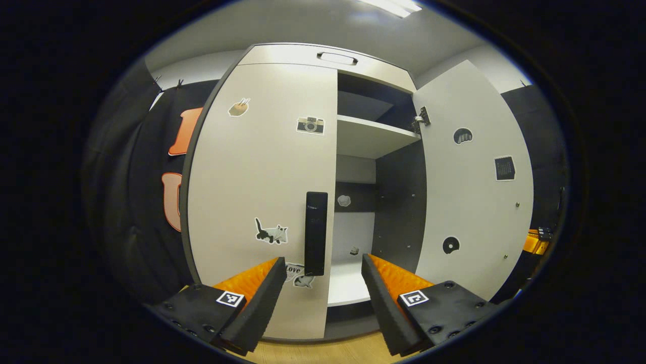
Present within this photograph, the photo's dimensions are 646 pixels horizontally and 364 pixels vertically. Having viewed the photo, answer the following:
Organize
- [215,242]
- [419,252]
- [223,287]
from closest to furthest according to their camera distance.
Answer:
[223,287], [215,242], [419,252]

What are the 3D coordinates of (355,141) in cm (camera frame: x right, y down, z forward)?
(9.9, -14.5, 47.0)

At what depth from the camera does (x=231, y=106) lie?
24.3 cm

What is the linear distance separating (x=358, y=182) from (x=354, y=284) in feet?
1.30

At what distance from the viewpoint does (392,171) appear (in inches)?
19.51

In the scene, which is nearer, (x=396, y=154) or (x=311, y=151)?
(x=311, y=151)

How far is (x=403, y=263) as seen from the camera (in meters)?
0.39

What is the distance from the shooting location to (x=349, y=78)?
0.36m

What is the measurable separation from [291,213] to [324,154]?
0.12 meters

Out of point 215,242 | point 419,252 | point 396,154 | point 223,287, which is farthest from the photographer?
point 396,154

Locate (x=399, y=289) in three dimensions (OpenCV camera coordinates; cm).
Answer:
(5.1, 7.9, 7.6)

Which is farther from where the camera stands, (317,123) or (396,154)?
(396,154)

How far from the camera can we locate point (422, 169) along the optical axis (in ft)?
1.21

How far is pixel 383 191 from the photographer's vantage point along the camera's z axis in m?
0.55

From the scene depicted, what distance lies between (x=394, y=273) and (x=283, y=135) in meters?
0.26

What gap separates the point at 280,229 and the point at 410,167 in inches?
15.40

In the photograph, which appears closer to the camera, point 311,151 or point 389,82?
point 311,151

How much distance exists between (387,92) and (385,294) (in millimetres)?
536

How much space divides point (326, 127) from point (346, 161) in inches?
12.68

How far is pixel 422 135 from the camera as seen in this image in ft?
1.18

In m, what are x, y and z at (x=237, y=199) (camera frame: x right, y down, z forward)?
(-0.134, 0.029, 0.229)

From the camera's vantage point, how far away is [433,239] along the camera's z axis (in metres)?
0.30

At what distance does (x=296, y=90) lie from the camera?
276 millimetres
